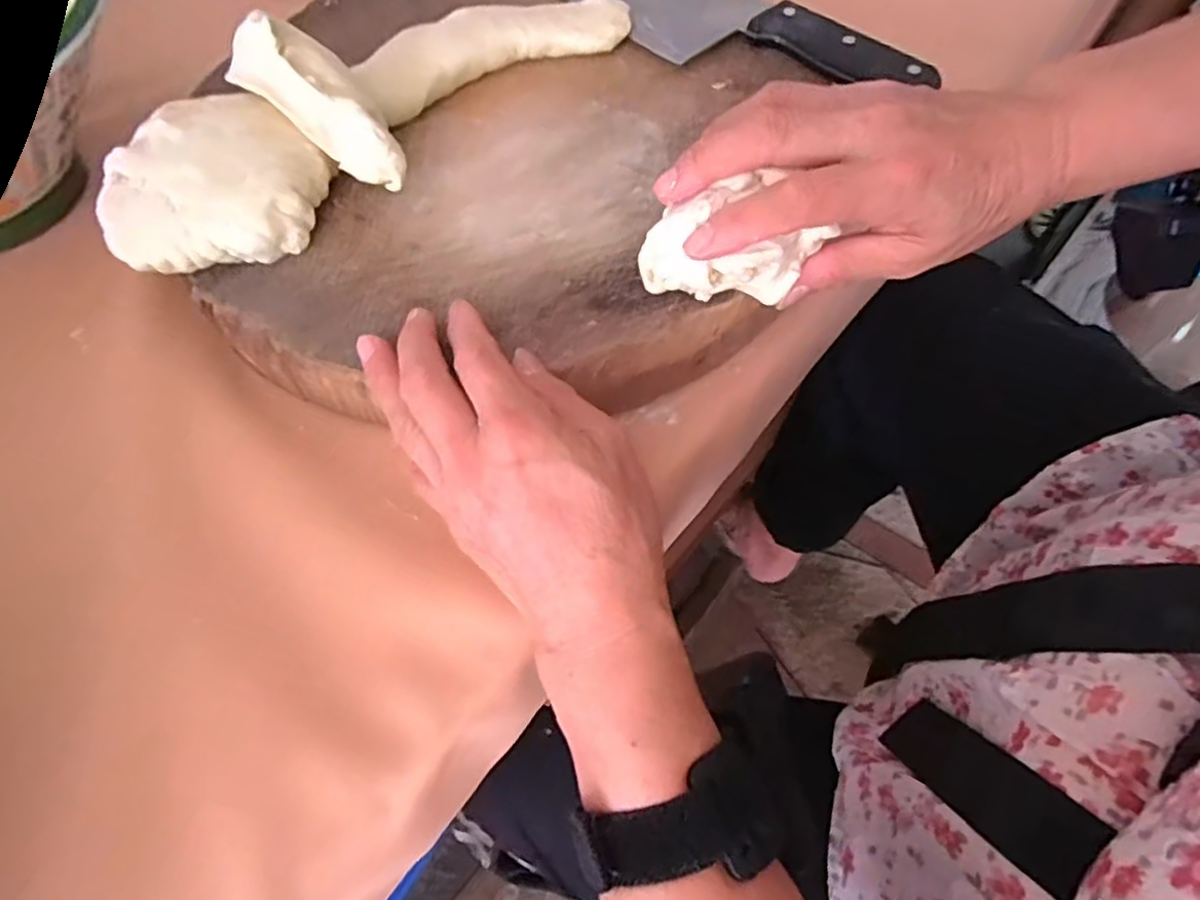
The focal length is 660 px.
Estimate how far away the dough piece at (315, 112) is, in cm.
31.2
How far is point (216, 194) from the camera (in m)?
0.294
